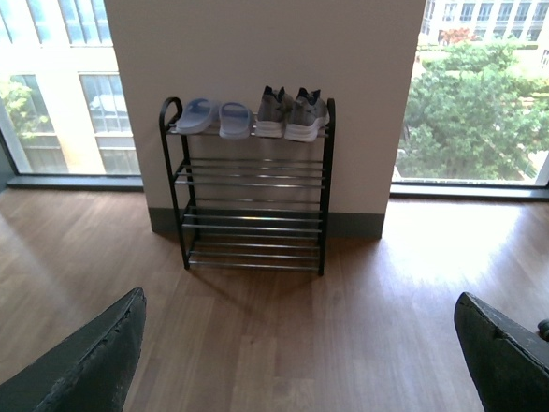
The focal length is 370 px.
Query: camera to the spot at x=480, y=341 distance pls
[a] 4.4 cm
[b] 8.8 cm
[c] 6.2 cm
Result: b
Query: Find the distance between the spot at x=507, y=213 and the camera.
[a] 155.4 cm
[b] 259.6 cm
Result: a
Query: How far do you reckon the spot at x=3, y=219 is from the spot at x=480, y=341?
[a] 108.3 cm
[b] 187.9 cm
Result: b
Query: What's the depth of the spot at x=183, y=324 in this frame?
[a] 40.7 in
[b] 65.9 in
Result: a
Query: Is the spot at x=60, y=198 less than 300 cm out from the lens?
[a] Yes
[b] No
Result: a
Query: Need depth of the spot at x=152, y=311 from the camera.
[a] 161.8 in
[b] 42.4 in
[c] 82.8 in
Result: b
